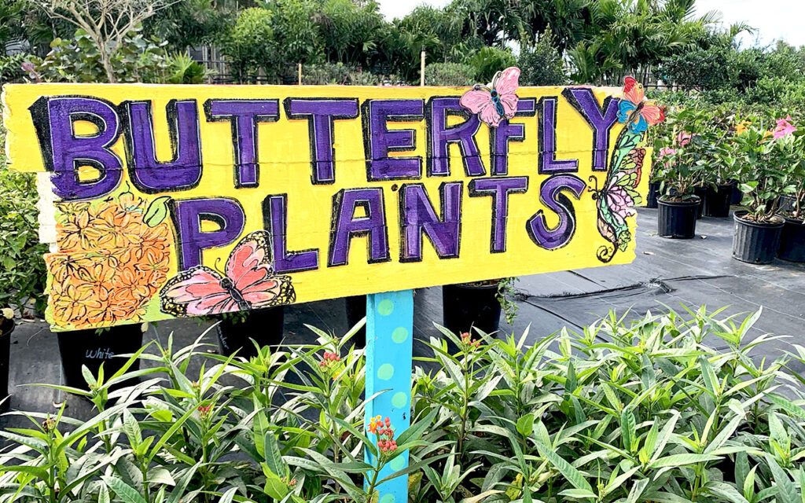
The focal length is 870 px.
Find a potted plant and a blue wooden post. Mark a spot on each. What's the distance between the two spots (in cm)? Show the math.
Potted plant: at (765, 189), depth ≈ 440.7 cm
Blue wooden post: at (391, 375), depth ≈ 143.4 cm
Offset in the image plane ≈ 192.2 cm
Depth offset = 440.7 - 143.4 = 297.3 cm
Distance = √(offset in the image plane² + depth offset²) = √(192.2² + 297.3²) = 354.0 cm
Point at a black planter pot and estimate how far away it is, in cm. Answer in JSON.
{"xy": [97, 352], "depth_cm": 267.5}
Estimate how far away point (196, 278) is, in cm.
127.8
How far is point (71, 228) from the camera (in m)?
1.189
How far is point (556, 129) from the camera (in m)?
1.483
